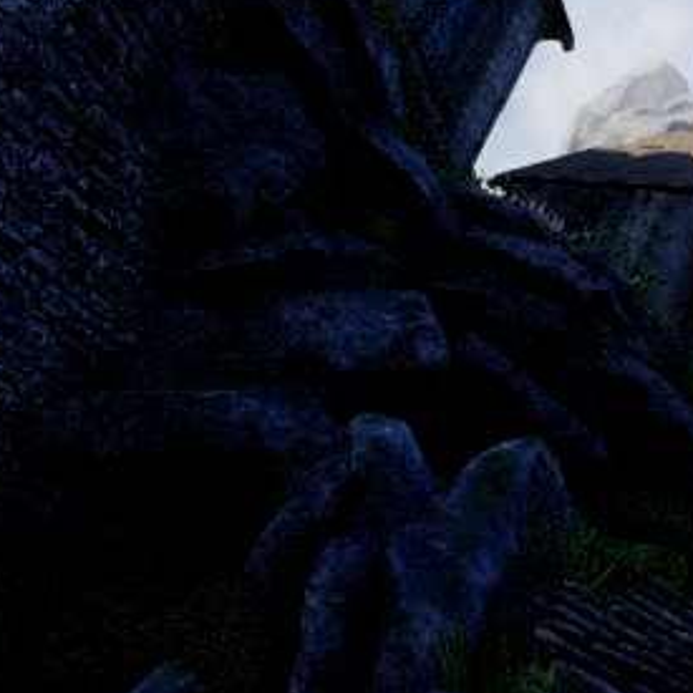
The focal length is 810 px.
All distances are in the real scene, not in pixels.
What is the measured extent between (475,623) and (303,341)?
6321 millimetres

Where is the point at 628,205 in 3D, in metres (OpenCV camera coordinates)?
(8.75, -4.37, 25.58)

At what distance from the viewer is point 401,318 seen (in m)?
13.6

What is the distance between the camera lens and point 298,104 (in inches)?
579

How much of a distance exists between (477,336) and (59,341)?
25.0ft

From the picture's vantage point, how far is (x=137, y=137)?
13.3 m

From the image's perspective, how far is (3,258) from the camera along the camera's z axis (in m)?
11.7

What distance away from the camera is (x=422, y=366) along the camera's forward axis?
1400 centimetres

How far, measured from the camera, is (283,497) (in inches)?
519

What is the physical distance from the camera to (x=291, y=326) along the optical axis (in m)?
13.5

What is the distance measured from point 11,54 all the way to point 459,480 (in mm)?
8921

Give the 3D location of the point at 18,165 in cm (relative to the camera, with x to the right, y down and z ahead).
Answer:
(-483, -265, 1179)

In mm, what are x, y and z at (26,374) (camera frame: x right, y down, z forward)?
(-4864, 432, 12053)

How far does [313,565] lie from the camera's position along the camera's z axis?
947 centimetres

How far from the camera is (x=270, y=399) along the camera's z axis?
1248cm

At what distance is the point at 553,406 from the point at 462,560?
7.35 meters
